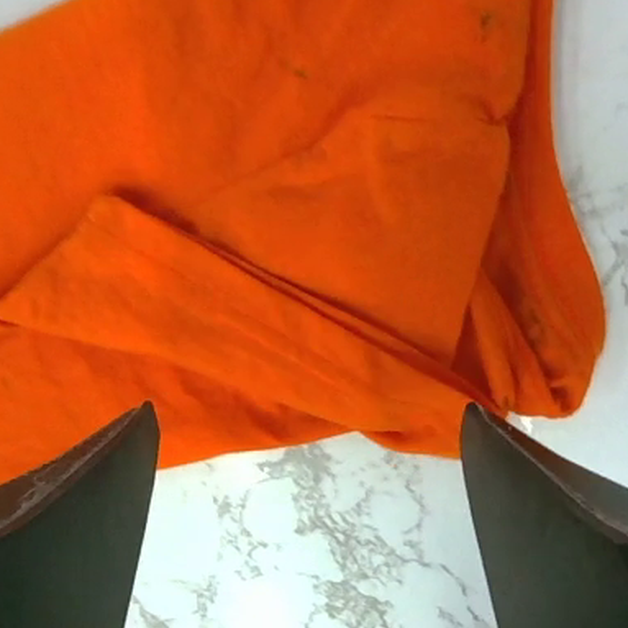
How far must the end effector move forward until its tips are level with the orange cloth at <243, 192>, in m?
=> 0.109 meters
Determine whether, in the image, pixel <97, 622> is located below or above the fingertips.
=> below
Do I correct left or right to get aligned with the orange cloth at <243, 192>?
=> left
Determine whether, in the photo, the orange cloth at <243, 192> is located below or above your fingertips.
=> above
